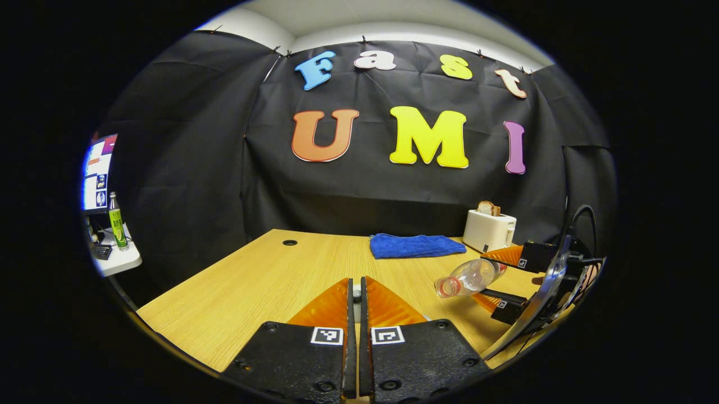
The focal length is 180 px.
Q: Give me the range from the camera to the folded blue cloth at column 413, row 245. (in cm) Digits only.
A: 54.1
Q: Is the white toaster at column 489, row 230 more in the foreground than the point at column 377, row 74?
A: Yes
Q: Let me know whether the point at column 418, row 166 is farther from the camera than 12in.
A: Yes
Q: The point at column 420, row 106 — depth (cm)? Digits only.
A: 60.3
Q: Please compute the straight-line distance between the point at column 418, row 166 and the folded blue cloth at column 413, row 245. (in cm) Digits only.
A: 32.9
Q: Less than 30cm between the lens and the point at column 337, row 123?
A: No
